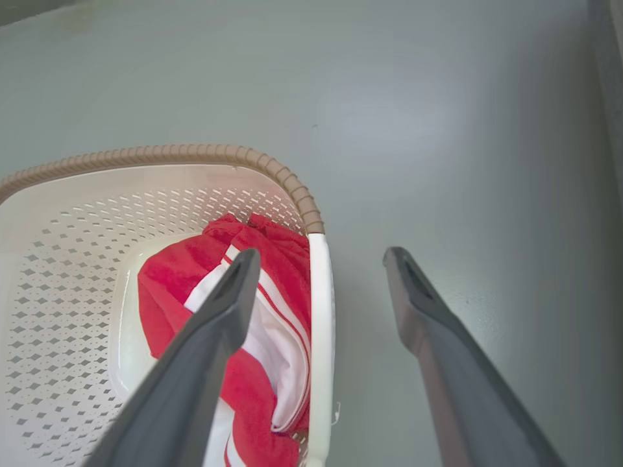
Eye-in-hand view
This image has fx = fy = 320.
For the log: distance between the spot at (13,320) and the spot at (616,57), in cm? ~47.8 cm
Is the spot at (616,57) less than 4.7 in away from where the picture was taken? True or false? false
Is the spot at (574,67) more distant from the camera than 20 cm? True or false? true
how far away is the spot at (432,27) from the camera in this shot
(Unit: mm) ~301 mm
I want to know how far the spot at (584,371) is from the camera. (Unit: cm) ~23.2 cm
